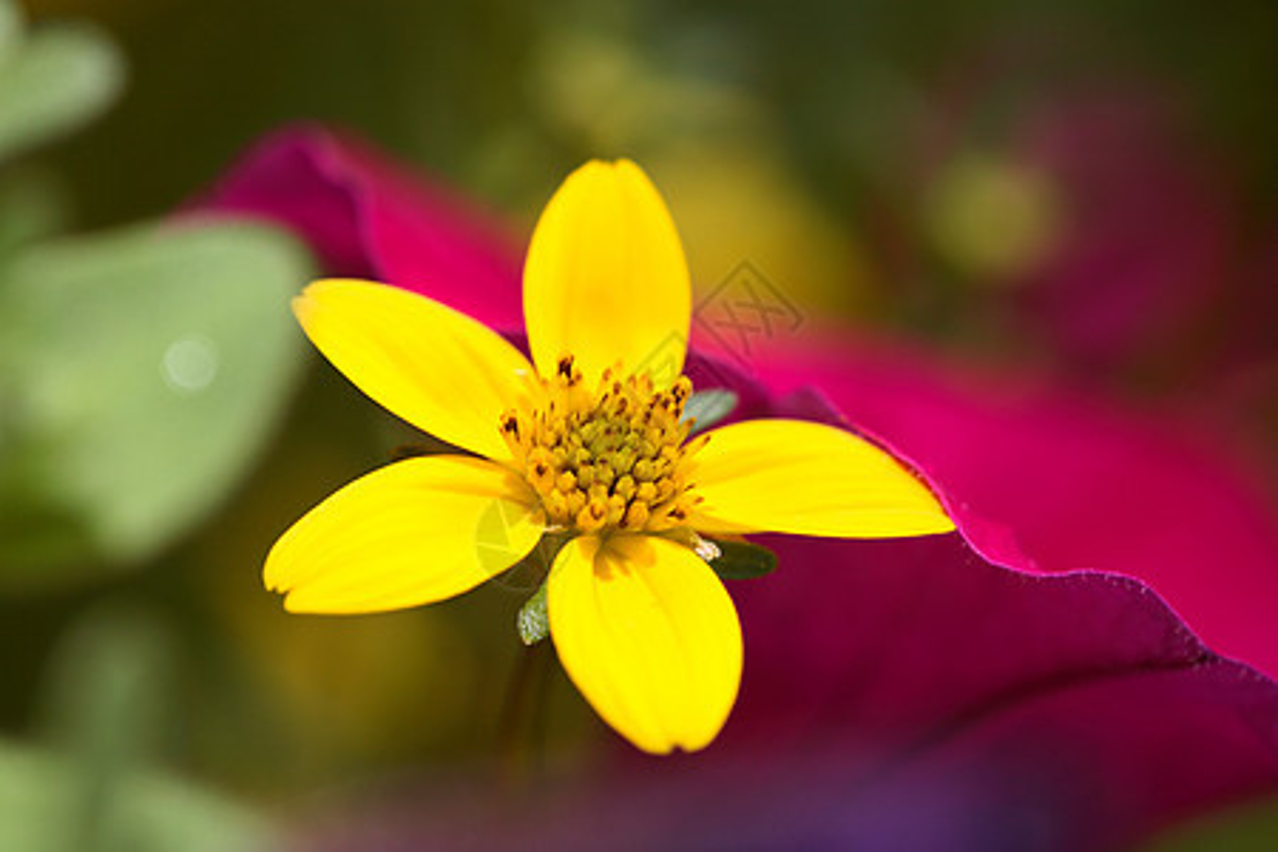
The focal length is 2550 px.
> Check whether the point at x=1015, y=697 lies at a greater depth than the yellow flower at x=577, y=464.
yes
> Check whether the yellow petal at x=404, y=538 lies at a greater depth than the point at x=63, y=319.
no
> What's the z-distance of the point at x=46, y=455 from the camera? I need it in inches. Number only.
7.4
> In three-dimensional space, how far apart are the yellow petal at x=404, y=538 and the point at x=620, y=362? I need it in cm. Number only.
2.2
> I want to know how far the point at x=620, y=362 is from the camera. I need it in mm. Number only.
141
